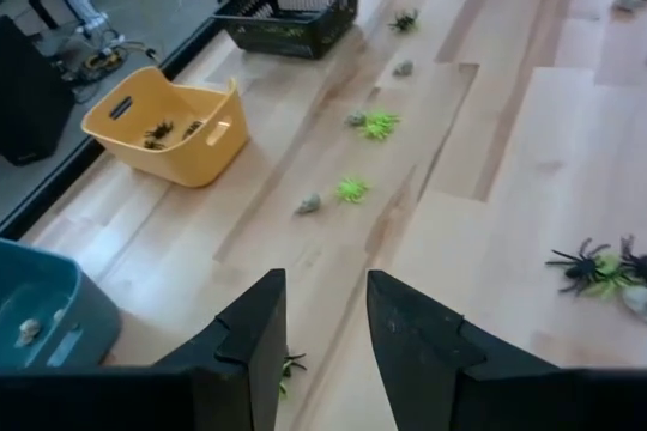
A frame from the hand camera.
* **alignment offset from the tool axis to the green spider at [378, 127]:** right 63 millimeters, then up 15 millimeters
* **the black spider at [582, 273] sideways distance from gripper:** right 155 millimeters
* **Hand cam up/down from the tool axis for the black basket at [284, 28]:** up
* **estimated depth of the black basket:** 412 millimeters
* **the black basket left-right offset relative to the gripper:** left 20 millimeters
* **end effector to the black spider at [582, 273] axial:** 99 millimeters
